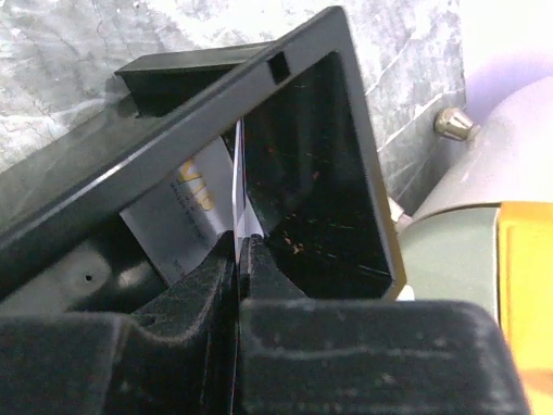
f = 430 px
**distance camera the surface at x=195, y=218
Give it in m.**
0.186m

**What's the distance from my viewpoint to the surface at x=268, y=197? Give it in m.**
0.202m

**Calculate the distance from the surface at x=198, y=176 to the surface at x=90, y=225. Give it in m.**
0.104m

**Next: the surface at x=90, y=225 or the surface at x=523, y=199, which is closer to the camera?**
the surface at x=90, y=225

